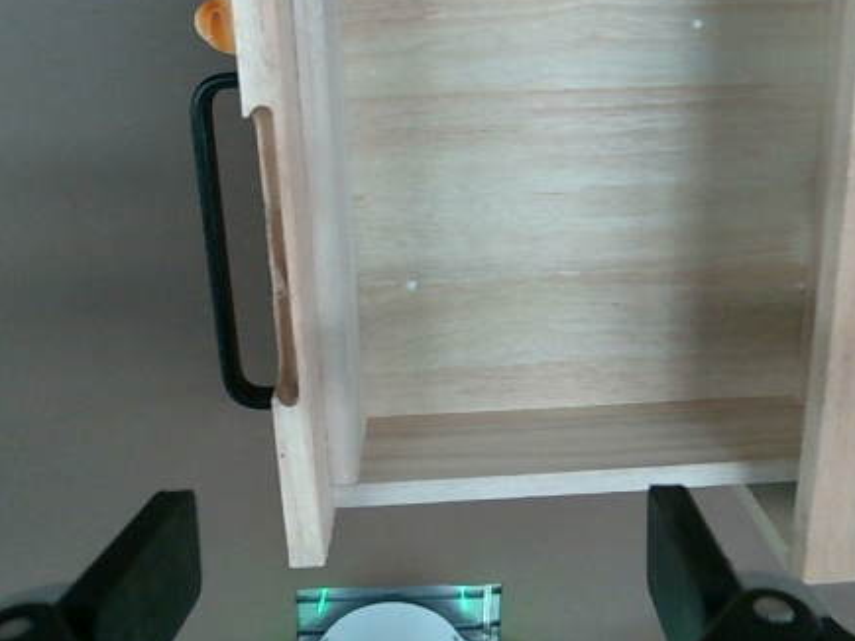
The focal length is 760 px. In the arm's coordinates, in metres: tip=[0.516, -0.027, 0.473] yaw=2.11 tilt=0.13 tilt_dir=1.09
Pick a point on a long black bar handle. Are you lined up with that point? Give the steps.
Long black bar handle: pixel (254, 396)
Where the gripper would land: (418, 188)
Error right in the image ≈ -0.085 m
Error up in the image ≈ -0.090 m
Image right, in the arm's axes = (cos(yaw), sin(yaw)) = (cos(2.11), sin(2.11)) = (-0.513, 0.858)
Image up, in the arm's axes = (-sin(yaw), cos(yaw)) = (-0.858, -0.513)
Move = error right × image right + error up × image up = -0.085 × (-0.513, 0.858) + (-0.090) × (-0.858, -0.513) = (0.121, -0.027) m
Target = tip + move = (0.516, -0.027) + (0.121, -0.027) = (0.637, -0.054) m
Length of the move = √(0.121² + (-0.027)²) = 0.124 m
Lined up (within 0.02 m)? 0.124 ≥ 0.02, so no
